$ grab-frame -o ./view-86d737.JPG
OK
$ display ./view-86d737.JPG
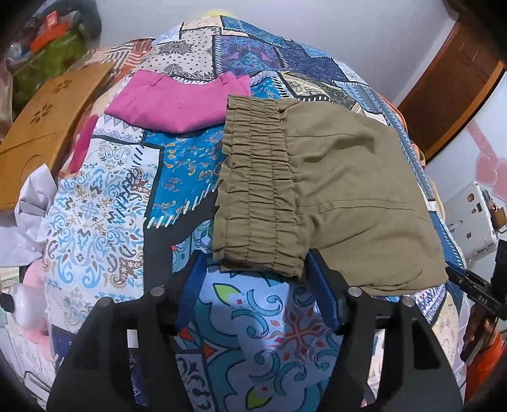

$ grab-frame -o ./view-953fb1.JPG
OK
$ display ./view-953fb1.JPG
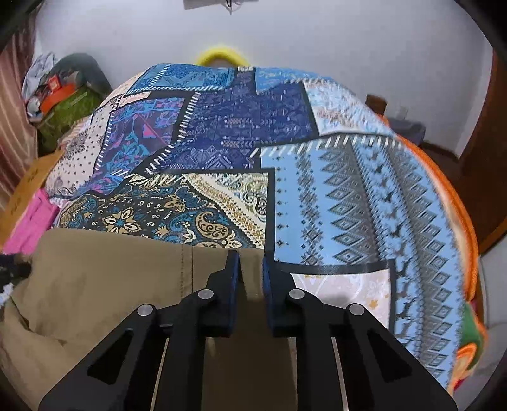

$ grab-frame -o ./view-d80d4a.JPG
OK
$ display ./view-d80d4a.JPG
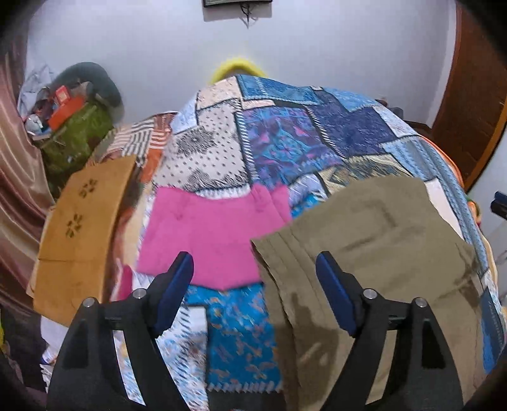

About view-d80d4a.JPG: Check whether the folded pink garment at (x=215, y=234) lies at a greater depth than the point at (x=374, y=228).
yes

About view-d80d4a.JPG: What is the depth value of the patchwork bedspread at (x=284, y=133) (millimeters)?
442

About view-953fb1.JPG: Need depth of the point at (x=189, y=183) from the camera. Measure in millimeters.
187

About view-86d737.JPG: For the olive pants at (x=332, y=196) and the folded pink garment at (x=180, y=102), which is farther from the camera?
folded pink garment

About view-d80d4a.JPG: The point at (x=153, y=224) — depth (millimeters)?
310

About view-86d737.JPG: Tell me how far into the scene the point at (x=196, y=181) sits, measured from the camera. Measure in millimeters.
199

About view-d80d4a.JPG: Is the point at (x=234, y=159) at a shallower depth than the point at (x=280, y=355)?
no

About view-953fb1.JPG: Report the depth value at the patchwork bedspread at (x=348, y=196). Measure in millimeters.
156

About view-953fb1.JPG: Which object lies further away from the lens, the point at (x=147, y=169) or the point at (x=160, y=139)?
point at (x=160, y=139)

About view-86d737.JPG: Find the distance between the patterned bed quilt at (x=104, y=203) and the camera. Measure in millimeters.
165

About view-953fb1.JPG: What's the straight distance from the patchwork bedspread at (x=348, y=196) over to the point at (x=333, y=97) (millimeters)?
174

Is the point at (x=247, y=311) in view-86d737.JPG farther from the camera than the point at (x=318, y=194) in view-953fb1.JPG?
no

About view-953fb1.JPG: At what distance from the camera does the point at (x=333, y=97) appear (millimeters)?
232

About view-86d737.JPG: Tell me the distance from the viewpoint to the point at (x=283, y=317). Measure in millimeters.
104

